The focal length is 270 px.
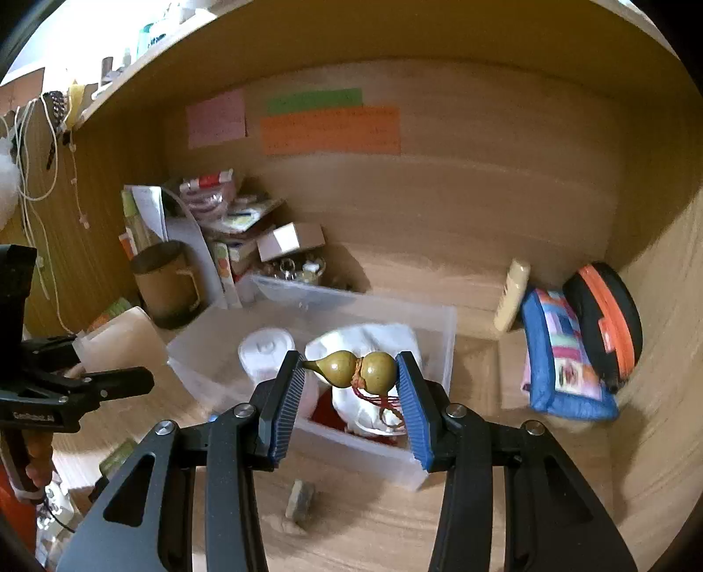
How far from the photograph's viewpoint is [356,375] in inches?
4.29

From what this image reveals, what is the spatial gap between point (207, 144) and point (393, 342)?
44.9 cm

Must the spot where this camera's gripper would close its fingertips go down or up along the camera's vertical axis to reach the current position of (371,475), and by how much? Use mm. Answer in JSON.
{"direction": "down", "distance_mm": 118}

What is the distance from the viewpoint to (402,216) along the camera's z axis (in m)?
0.353

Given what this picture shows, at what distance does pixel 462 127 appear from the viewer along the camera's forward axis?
26.0 cm

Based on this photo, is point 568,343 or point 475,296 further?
point 475,296

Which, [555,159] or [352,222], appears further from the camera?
[352,222]

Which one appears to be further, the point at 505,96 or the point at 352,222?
the point at 352,222

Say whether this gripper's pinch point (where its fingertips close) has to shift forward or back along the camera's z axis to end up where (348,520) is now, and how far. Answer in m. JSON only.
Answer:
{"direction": "forward", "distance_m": 0.031}

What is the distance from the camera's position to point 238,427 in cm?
6.8

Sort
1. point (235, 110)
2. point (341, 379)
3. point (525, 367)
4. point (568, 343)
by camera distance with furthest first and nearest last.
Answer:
point (235, 110) > point (525, 367) > point (568, 343) > point (341, 379)

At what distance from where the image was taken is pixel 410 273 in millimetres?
392

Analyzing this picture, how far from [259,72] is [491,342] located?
480 mm

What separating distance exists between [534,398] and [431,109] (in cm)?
33.5

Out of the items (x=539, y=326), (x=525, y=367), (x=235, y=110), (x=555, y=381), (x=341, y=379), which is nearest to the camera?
(x=341, y=379)

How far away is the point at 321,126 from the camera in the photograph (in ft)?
1.046

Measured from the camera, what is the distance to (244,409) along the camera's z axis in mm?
76

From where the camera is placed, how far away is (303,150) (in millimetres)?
347

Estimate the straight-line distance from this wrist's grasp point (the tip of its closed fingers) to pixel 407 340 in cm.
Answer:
11.5

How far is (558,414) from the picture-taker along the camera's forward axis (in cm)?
18.1

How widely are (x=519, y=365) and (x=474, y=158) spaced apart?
0.858ft

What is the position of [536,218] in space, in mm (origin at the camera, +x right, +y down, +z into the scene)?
(246, -96, 279)

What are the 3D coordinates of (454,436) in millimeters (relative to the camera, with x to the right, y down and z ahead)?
(32, 42, 68)

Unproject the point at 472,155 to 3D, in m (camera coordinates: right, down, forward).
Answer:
(0.153, -0.167, 0.274)

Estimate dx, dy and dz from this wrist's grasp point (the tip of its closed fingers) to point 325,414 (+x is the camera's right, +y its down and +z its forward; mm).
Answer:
(-20, 72, 95)

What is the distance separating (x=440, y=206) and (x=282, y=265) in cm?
22.8

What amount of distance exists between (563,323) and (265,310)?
1.275 feet
